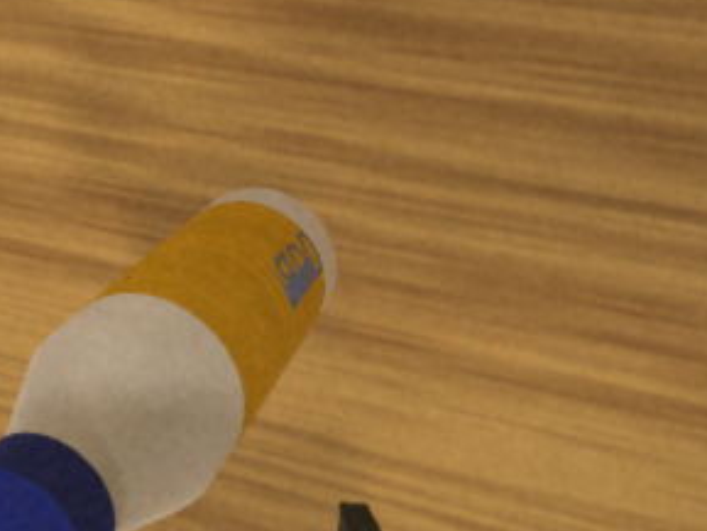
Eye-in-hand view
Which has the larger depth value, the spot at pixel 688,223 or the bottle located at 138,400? It would be the spot at pixel 688,223.
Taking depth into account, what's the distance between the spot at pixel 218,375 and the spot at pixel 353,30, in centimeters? Looks like 11.6 centimeters.
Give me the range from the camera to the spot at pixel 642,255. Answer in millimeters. Roughly 285 millimeters.
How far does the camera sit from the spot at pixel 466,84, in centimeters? I'd estimate 27.8 centimeters.
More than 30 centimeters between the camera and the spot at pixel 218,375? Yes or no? no
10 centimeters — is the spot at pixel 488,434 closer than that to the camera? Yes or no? no
